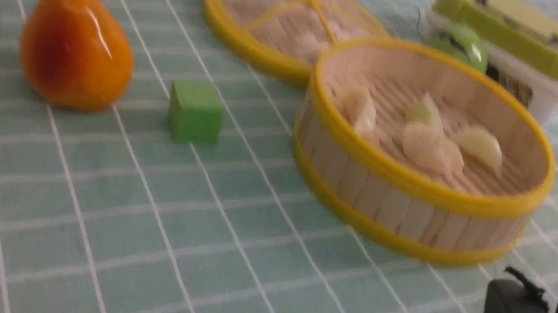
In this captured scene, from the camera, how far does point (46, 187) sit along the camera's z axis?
0.39 m

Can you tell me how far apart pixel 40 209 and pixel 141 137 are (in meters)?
0.10

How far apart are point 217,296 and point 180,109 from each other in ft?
0.51

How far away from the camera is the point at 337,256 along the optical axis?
1.380 ft

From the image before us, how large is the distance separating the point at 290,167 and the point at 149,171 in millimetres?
116

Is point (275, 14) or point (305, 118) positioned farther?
point (275, 14)

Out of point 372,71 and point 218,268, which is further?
point 372,71

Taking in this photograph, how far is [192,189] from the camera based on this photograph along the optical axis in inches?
16.90

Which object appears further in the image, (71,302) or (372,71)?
(372,71)

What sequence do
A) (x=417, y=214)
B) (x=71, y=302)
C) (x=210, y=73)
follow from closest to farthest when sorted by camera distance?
(x=71, y=302), (x=417, y=214), (x=210, y=73)

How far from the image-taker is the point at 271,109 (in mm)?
541

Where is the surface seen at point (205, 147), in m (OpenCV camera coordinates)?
(-0.058, -0.007, 0.471)

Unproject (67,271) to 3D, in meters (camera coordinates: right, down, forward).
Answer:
(-0.121, 0.066, 0.345)

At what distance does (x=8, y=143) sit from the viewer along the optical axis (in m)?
0.41

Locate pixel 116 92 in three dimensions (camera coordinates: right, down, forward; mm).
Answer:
(-121, -48, 452)

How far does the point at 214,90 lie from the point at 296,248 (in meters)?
0.15

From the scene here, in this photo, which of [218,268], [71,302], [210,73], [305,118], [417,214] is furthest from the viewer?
[210,73]

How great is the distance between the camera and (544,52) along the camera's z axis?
2.040 feet

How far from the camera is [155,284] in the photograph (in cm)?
35.5

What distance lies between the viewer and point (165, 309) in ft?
1.13

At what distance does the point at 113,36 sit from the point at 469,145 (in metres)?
0.31

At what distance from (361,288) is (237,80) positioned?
0.811 feet

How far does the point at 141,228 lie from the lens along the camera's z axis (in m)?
0.39
